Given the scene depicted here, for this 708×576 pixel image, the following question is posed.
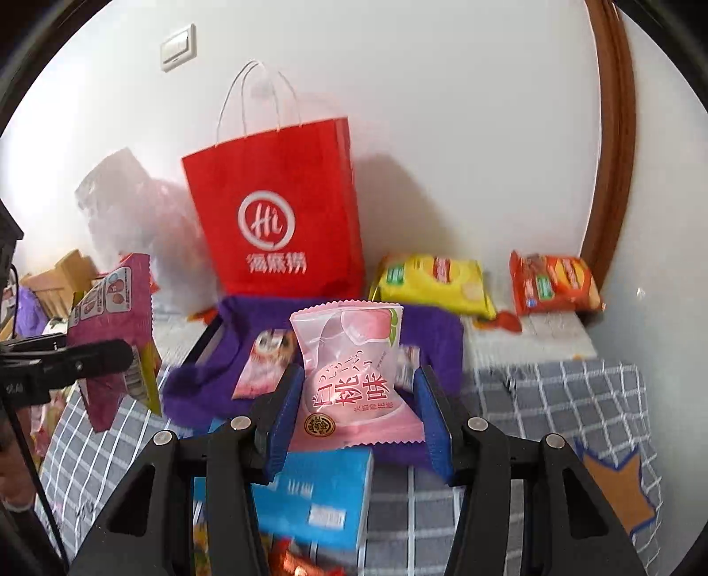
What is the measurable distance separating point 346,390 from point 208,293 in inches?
16.66

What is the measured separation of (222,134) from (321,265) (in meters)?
0.314

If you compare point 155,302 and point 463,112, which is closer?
point 463,112

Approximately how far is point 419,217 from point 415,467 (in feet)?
1.244

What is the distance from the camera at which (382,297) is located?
0.391 meters

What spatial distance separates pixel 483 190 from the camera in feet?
1.321

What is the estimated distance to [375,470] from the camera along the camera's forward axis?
0.228 m

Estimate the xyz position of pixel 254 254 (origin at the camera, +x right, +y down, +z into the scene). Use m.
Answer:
(-0.153, -0.069, 0.372)

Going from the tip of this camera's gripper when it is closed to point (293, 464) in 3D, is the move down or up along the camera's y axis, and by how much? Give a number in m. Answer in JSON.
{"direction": "down", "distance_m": 0.092}

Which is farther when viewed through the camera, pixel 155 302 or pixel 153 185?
pixel 155 302

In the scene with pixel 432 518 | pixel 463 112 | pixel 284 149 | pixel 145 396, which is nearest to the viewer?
pixel 145 396

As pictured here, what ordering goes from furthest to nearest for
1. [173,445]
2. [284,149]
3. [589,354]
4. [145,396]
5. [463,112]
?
1. [463,112]
2. [589,354]
3. [284,149]
4. [145,396]
5. [173,445]

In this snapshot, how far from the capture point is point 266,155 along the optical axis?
0.276 meters

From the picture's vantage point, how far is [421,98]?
324mm

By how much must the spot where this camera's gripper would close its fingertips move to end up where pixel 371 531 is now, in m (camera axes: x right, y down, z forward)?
(0.010, 0.168, 0.049)

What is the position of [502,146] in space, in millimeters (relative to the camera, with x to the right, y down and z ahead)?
(236, -255, 350)

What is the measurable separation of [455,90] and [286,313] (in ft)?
1.438

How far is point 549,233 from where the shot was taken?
42.4 cm

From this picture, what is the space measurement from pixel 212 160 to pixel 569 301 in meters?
0.582

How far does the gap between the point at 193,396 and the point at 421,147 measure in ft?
1.613

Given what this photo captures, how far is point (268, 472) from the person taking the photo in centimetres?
6.5

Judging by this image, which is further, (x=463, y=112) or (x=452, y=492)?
(x=463, y=112)

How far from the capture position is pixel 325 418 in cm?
9.6

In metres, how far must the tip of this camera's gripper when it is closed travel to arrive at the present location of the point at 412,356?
0.201

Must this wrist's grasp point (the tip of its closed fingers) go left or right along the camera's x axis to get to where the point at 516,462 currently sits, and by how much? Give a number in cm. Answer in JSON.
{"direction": "right", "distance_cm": 4.6}

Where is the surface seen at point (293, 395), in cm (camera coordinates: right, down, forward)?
(-2.5, 3.6, 9.8)

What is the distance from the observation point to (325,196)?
302mm
